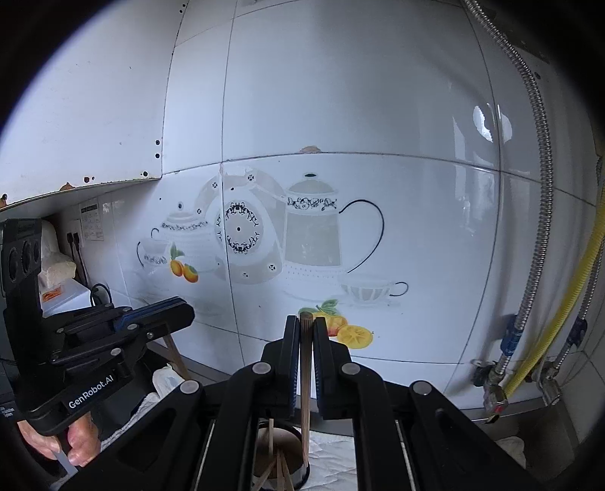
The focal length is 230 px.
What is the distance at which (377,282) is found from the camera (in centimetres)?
25.0

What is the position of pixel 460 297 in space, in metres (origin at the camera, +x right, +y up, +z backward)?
(0.183, -0.043, -0.223)

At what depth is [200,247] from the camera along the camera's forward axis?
310 mm

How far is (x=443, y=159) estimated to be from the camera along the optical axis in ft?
0.622

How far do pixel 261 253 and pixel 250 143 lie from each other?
13.6 cm

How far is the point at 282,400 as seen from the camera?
66mm

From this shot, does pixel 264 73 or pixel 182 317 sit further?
pixel 264 73

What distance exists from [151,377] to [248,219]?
1.567 feet

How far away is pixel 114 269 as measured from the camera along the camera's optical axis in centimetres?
42.4

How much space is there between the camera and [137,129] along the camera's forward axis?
228 mm

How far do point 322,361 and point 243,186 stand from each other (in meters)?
0.235

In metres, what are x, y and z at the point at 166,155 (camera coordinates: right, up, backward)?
(-0.211, 0.162, -0.284)

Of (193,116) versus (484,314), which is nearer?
(484,314)

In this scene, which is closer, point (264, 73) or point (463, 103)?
point (463, 103)

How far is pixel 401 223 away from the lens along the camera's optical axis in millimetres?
224

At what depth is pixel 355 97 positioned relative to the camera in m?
0.196

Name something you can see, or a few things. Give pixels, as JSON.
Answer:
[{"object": "quilted cloth", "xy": [333, 465]}, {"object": "yellow hose", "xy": [560, 314]}, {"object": "steel hose", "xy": [544, 227]}, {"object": "holder", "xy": [307, 472]}]

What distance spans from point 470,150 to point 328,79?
171mm
